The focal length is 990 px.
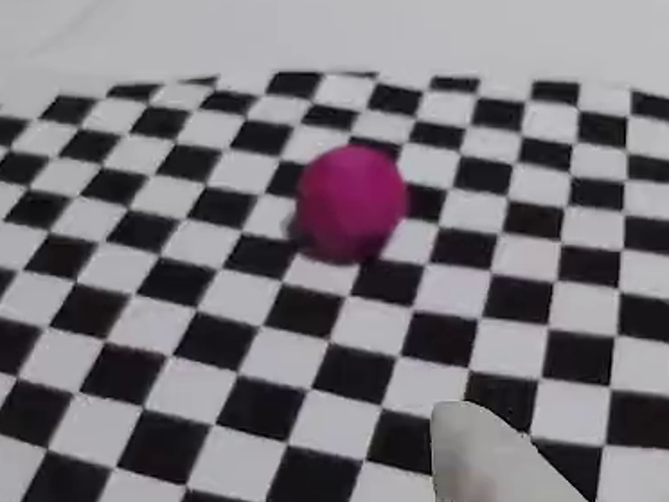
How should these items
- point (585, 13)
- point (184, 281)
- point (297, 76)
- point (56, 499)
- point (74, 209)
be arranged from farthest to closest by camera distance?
point (585, 13) > point (297, 76) > point (74, 209) > point (184, 281) > point (56, 499)

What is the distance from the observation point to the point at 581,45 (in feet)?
1.332

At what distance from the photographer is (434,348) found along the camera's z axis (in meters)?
0.276

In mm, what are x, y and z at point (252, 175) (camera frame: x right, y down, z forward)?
(-28, -26, 340)

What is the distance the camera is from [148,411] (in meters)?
0.257

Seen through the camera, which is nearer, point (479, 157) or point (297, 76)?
point (479, 157)

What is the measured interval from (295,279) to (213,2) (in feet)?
0.630

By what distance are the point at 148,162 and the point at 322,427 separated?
134mm

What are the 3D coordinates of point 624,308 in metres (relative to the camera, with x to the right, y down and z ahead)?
(0.087, 0.017, 0.286)

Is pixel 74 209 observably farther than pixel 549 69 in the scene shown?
No

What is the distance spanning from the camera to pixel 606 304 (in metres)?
0.287

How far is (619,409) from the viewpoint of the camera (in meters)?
0.257

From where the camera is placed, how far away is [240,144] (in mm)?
353

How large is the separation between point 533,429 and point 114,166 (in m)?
0.176

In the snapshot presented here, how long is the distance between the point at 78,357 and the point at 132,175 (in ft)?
0.289

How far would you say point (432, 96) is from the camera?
1.237 ft

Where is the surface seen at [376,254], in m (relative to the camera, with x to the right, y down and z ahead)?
(0.013, 0.001, 0.307)

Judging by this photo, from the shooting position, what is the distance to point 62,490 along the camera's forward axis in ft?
0.779

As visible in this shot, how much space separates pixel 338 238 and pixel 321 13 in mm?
170

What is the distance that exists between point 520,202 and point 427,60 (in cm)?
9.7

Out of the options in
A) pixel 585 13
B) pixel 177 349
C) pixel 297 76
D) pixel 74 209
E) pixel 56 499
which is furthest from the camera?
pixel 585 13

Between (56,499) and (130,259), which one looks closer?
(56,499)

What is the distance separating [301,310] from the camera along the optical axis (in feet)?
0.945
